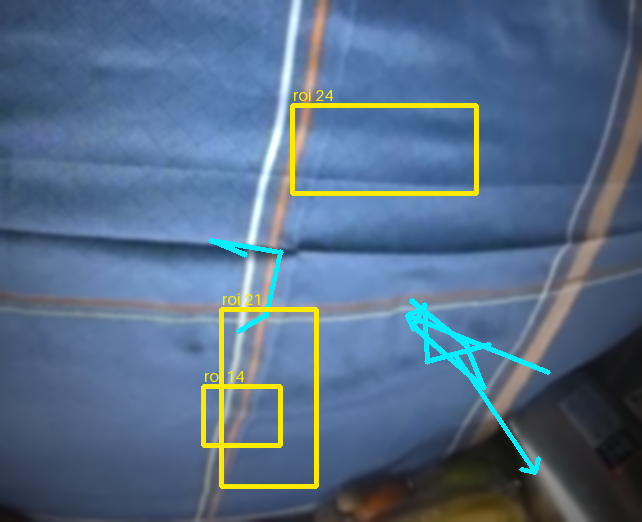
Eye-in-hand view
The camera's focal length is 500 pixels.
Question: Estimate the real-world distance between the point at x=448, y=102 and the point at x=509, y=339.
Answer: roughly 19 centimeters

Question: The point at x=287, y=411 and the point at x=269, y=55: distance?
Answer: roughly 21 centimeters

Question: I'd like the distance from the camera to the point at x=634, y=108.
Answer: roughly 25 centimeters

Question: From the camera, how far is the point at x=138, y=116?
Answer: roughly 16 centimeters

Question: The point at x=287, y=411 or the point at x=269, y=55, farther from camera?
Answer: the point at x=287, y=411

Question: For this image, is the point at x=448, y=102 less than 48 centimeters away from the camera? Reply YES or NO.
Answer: YES

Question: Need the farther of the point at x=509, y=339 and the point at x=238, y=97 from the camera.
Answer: the point at x=509, y=339

